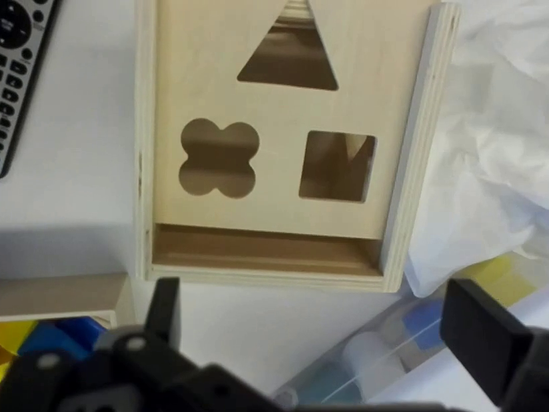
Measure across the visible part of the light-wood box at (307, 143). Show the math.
Real size ≈ 14.4 cm
Edge pixels: (137, 142), (430, 145)
Size in the image = √((430 − 137)² + (145 − 142)²) = 293 px
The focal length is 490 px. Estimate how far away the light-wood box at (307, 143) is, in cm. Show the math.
Depth = focal length × real size ÷ size in the image = 490 × 14.4 ÷ 293 = 24.1 cm
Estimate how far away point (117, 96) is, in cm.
34.4
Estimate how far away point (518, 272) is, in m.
0.368
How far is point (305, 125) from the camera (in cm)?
24.0
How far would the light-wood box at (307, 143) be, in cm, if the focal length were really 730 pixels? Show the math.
Depth = focal length × real size ÷ size in the image = 730 × 14.4 ÷ 293 = 35.9 cm
